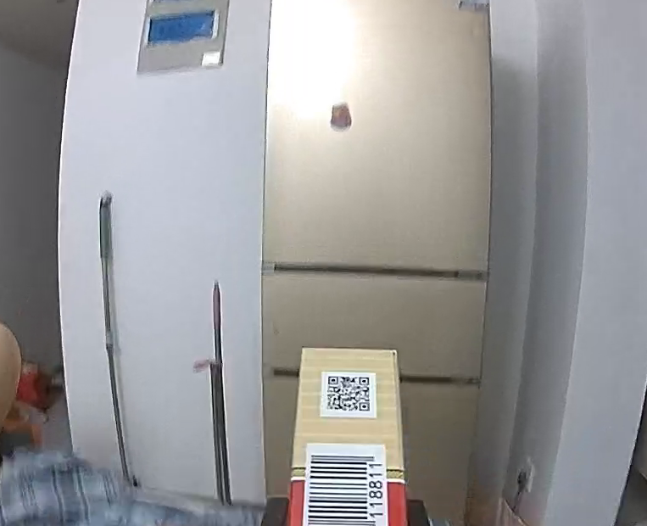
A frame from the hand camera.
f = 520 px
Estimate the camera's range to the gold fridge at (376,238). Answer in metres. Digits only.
1.174
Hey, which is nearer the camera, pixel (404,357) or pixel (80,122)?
pixel (404,357)
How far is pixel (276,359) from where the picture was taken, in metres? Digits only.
1.218
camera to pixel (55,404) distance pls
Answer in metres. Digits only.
2.874
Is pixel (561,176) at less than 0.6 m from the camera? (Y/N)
N
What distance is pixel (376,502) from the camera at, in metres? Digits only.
0.087
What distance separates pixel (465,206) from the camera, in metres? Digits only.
1.148
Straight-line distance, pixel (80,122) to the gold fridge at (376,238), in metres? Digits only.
1.302
